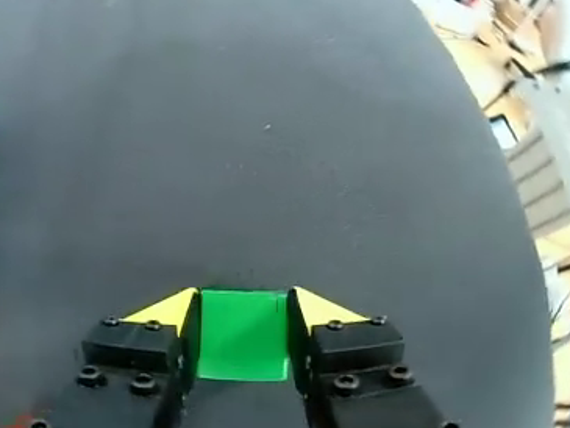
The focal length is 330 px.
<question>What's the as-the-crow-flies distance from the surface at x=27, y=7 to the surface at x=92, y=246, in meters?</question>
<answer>About 0.199 m.</answer>
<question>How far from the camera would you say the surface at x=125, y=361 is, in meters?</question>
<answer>About 0.067 m.</answer>
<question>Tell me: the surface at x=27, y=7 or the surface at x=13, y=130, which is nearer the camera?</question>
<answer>The surface at x=13, y=130.</answer>
